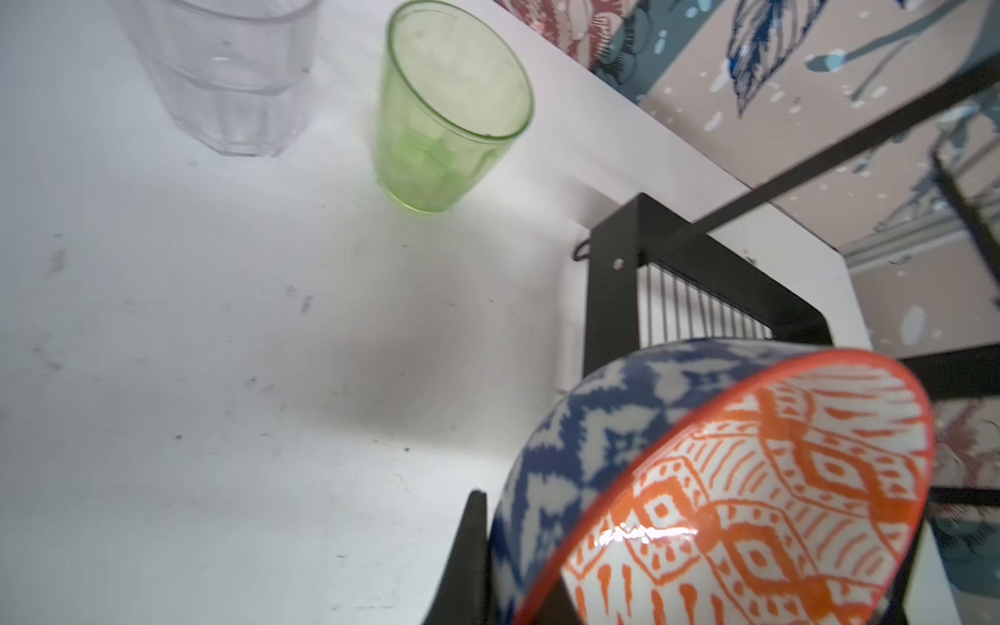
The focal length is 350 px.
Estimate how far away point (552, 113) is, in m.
0.36
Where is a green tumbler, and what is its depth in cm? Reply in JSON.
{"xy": [428, 157], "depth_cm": 19.1}
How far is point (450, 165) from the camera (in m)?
0.20
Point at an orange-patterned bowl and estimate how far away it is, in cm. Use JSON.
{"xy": [751, 515], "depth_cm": 10.8}
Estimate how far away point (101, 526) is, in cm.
13.8
